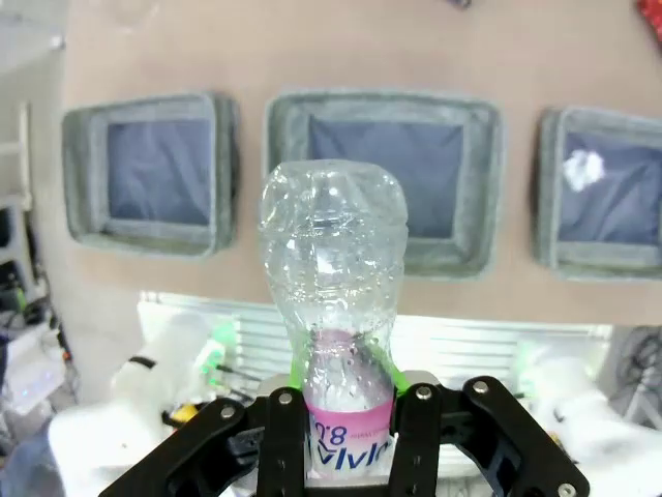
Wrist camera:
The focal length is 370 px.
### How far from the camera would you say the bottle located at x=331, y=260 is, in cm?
roughly 12.2 cm

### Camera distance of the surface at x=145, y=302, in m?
roughly 0.811 m

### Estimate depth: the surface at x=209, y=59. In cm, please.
roughly 48.6 cm

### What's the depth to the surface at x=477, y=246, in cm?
roughly 47.4 cm

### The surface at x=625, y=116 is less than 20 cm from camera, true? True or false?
false

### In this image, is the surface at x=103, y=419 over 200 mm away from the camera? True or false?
true

